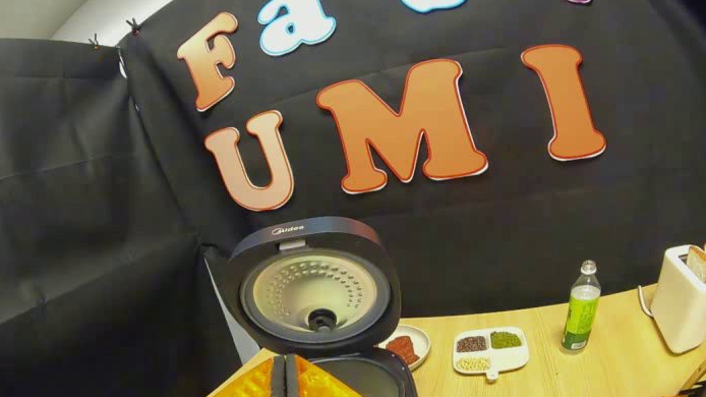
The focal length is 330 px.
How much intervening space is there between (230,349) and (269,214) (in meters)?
0.78

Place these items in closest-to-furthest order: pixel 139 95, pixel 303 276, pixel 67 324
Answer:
1. pixel 303 276
2. pixel 67 324
3. pixel 139 95

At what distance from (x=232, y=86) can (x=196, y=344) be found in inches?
43.00

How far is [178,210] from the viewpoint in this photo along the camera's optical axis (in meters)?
1.12

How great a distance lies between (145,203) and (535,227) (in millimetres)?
1195

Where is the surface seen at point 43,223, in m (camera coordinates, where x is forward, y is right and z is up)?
(0.572, -0.816, -0.061)

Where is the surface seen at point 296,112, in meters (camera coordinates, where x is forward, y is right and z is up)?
(0.839, -0.143, 0.265)

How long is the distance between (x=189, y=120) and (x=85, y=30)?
105.1cm

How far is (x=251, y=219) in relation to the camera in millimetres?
1041

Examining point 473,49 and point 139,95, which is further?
point 139,95

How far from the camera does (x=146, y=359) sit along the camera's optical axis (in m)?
0.78

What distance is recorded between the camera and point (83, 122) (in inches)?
31.80

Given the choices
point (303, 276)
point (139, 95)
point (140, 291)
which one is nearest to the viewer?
point (303, 276)

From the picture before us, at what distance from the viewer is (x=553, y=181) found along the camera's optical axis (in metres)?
0.65

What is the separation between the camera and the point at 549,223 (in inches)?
26.01

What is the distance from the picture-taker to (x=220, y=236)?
114.9 centimetres

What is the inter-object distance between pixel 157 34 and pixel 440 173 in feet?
4.00

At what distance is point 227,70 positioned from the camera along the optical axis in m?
0.90

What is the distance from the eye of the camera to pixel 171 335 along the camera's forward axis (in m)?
0.92

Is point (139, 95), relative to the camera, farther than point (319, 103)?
Yes

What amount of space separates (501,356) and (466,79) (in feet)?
2.17

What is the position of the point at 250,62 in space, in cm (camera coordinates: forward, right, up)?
(86.5, -28.2, 47.1)

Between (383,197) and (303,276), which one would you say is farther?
(383,197)
